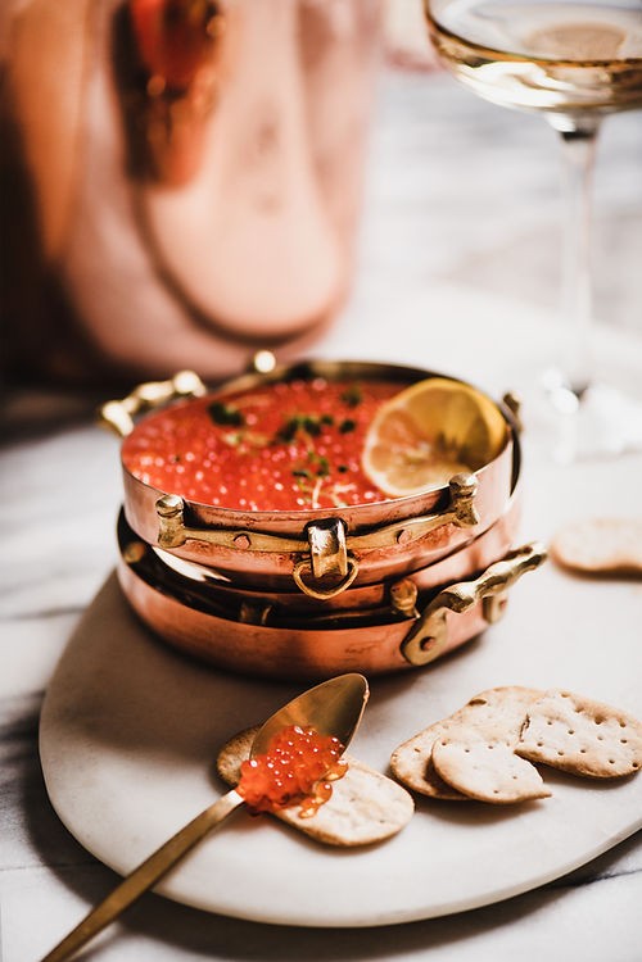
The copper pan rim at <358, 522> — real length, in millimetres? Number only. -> 112
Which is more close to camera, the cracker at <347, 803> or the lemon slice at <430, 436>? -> cracker
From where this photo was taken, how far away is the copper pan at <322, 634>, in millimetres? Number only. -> 500
